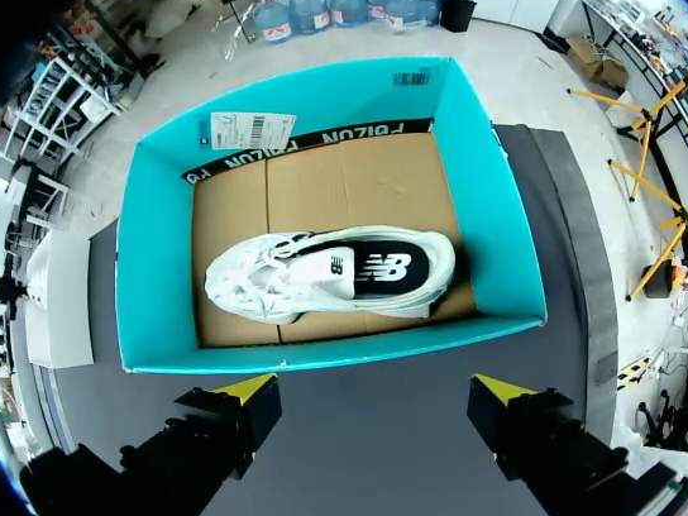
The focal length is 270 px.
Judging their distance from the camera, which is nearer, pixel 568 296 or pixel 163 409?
pixel 568 296

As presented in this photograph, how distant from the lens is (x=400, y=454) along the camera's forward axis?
278 mm

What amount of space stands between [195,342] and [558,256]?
55.3cm

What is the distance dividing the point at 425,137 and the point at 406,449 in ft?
1.46

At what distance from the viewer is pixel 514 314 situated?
20.2 cm

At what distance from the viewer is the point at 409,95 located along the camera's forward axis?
0.904 feet

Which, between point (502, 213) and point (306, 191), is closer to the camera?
point (502, 213)

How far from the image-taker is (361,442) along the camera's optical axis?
11.39 inches

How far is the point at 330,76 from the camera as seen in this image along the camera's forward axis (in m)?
0.24

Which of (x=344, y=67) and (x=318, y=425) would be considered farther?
(x=318, y=425)

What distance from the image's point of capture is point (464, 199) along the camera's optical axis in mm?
288

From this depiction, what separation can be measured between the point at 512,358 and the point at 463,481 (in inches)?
7.89

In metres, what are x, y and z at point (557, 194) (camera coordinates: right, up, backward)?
(0.337, 0.114, -0.319)

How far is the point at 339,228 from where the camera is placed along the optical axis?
0.35 m

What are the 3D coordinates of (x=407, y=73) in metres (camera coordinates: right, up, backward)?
(0.063, 0.208, -0.240)

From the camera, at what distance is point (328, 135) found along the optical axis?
350mm

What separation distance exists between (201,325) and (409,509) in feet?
1.37

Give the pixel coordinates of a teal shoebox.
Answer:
(331, 350)
